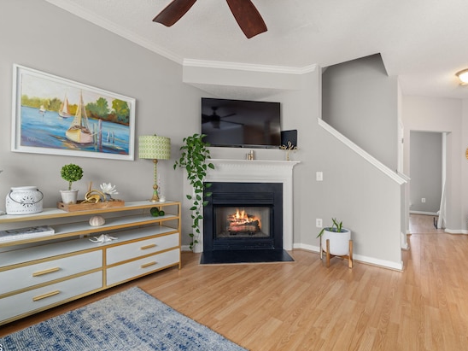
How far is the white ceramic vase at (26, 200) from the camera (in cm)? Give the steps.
Opposite edges: (5, 200), (43, 200)
Actual size ≈ 27.0 cm
Apparent size = 43 - 5 = 38 px
Focal length ≈ 220 px
Distance = focal length * actual size / apparent size = 220 * 27.0 / 38 = 156.3 cm
